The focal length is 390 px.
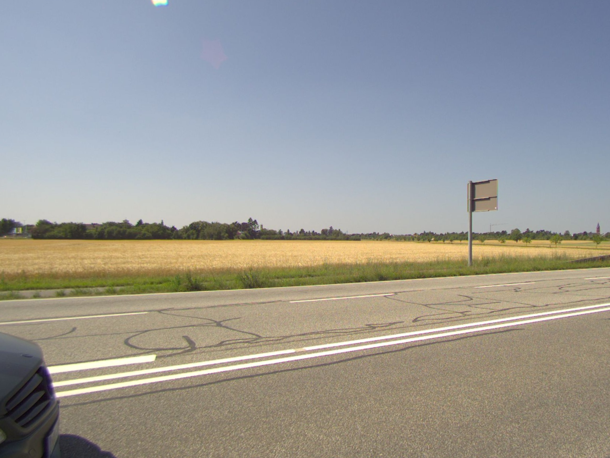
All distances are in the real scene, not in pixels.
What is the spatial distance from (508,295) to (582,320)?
2.78 metres

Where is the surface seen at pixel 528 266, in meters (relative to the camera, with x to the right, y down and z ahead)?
(11.25, 1.79, 18.79)

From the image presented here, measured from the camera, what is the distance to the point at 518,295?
909cm

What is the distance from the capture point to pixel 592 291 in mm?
9416

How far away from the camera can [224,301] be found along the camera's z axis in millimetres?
8995

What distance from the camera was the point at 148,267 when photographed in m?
23.2

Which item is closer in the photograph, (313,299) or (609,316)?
(609,316)

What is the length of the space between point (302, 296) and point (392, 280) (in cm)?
473

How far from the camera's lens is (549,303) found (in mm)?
7751

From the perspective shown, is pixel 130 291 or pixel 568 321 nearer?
pixel 568 321

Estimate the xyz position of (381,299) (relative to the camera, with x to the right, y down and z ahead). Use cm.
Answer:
(179, 157, 896)

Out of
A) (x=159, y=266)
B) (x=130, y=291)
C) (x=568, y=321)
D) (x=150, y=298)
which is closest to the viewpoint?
(x=568, y=321)

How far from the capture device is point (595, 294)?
8929 millimetres

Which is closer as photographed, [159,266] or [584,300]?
[584,300]

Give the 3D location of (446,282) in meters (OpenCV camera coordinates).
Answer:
(4.55, 1.65, 12.15)

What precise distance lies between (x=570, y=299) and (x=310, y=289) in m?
6.50

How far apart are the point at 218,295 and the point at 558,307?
25.2 feet

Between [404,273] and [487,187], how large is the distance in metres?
11.2

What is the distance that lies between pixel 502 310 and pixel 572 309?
1450 millimetres

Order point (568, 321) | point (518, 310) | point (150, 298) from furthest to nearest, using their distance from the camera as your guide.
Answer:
point (150, 298)
point (518, 310)
point (568, 321)

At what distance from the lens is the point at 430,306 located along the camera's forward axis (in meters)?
7.87

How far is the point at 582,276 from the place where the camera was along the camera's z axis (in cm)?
1377

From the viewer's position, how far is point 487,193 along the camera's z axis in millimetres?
22920
